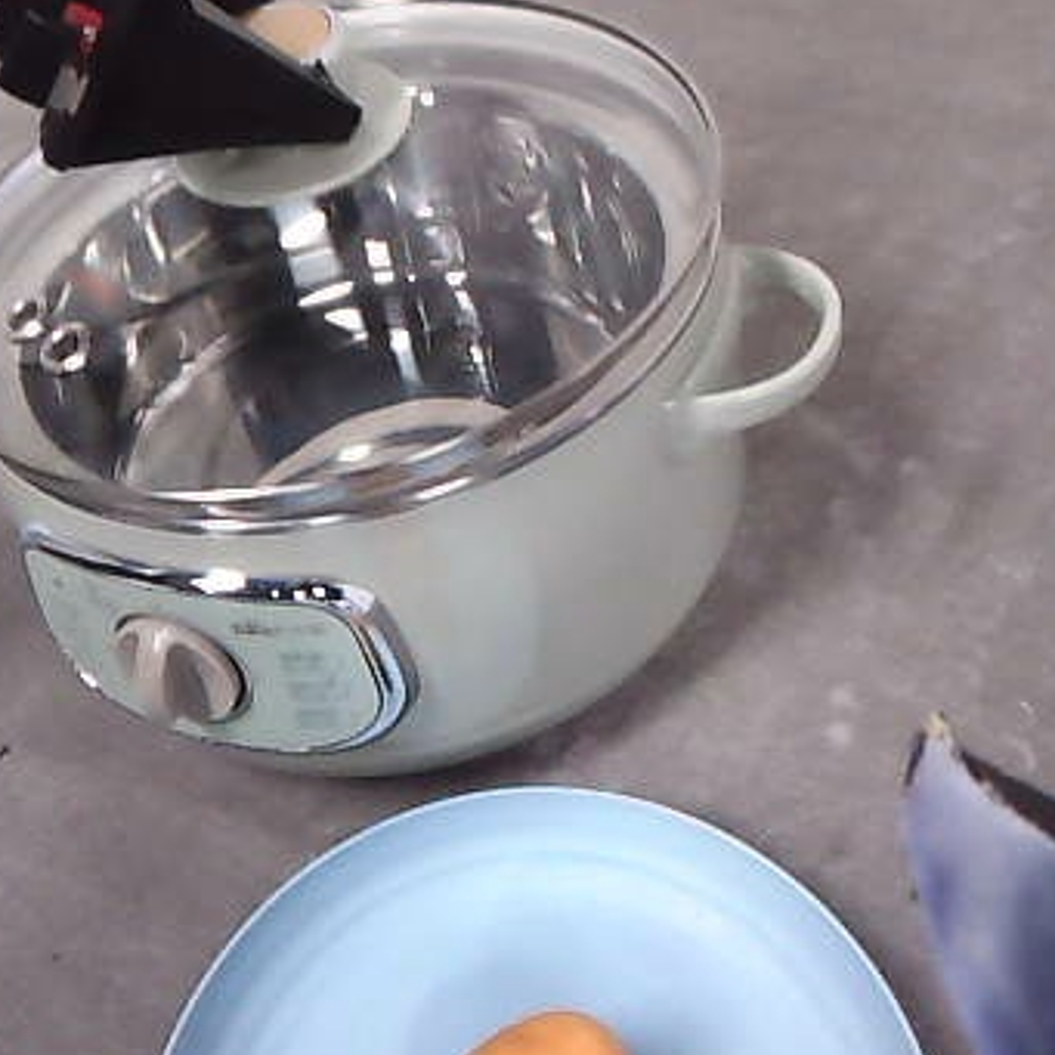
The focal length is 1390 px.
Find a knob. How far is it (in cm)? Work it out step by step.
Position in the image: (184, 672)
Opposite edges: (125, 669), (239, 669)
Size in the image = 239 - 125 = 114 px
True size ≈ 3.2 cm
Depth = focal length · true size / size in the image = 1390 · 3.2 / 114 = 39.0 cm
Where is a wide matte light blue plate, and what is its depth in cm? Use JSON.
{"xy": [484, 908], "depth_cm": 40.9}
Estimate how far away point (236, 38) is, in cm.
39.8
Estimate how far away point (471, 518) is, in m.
0.361
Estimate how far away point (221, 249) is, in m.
0.498
